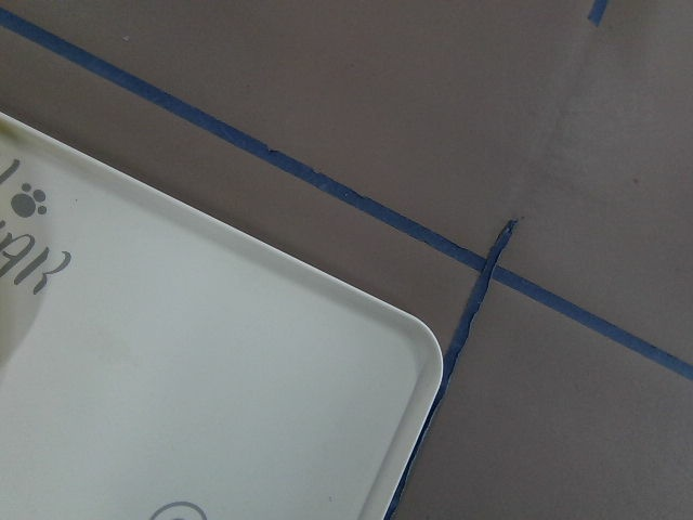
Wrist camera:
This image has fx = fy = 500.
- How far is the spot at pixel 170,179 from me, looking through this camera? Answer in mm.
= 310
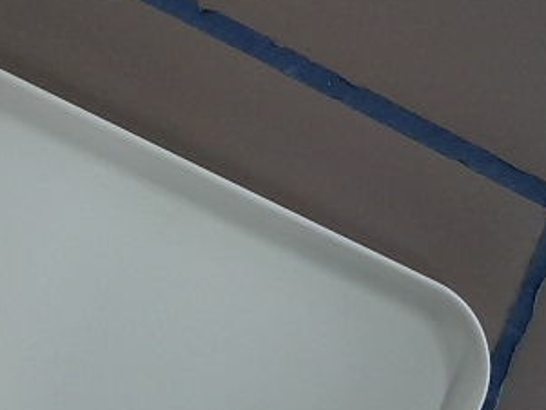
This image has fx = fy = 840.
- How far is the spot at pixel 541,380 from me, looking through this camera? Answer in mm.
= 331
